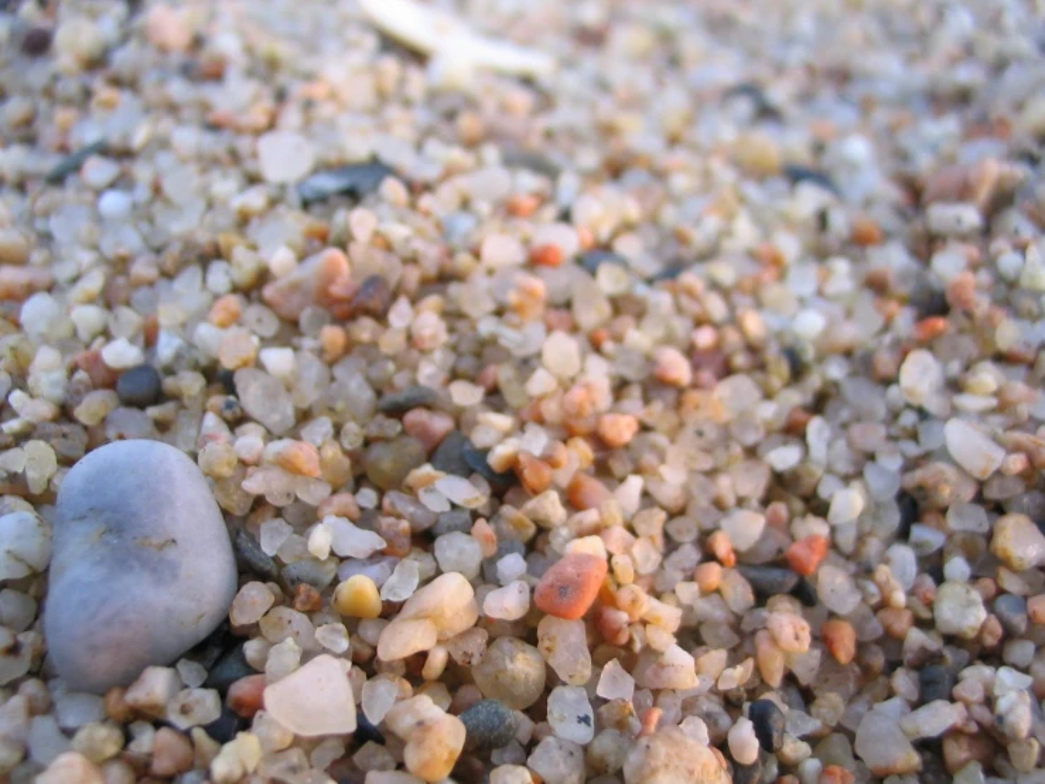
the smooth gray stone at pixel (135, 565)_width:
0.010 meters
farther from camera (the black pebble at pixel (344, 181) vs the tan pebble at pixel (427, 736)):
the black pebble
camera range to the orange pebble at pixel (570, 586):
0.077 meters
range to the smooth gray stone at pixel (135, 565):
0.072 meters
